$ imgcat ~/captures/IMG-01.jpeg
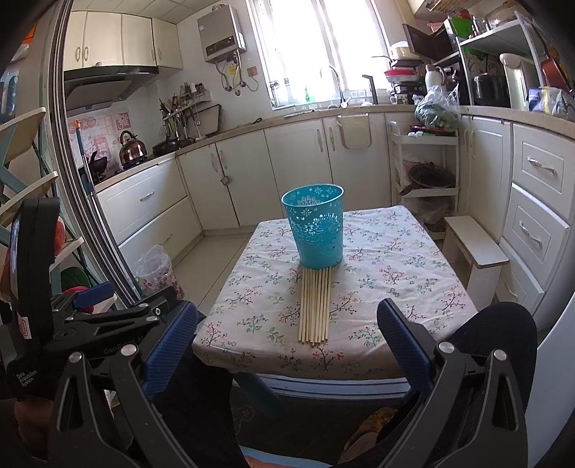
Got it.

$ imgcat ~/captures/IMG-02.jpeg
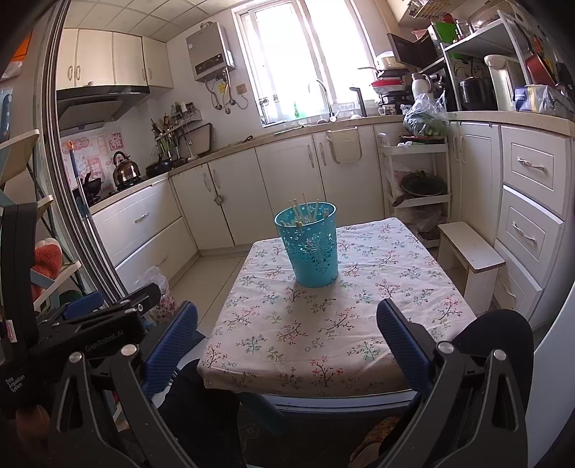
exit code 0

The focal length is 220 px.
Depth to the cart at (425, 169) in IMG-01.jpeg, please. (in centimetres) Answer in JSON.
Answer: {"answer_cm": 102.1}
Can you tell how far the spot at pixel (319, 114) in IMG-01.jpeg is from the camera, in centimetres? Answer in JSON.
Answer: {"answer_cm": 111.8}
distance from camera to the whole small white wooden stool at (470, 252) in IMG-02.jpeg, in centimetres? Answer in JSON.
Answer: {"answer_cm": 63.4}
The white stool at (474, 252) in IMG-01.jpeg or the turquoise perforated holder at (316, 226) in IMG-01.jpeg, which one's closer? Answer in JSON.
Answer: {"answer": "turquoise perforated holder"}
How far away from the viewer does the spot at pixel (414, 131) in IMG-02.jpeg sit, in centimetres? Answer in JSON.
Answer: {"answer_cm": 85.6}
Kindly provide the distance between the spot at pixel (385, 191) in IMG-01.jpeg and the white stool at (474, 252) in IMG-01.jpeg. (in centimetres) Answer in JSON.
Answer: {"answer_cm": 75.2}
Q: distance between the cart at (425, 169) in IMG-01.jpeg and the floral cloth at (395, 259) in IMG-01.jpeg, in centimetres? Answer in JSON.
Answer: {"answer_cm": 90.5}
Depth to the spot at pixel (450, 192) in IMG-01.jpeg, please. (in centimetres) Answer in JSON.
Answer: {"answer_cm": 92.2}
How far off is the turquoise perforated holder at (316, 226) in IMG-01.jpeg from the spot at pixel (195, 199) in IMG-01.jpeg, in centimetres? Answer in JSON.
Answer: {"answer_cm": 147.1}
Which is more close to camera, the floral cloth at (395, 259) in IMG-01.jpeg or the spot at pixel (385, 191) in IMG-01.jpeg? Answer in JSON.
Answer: {"answer": "floral cloth at (395, 259) in IMG-01.jpeg"}
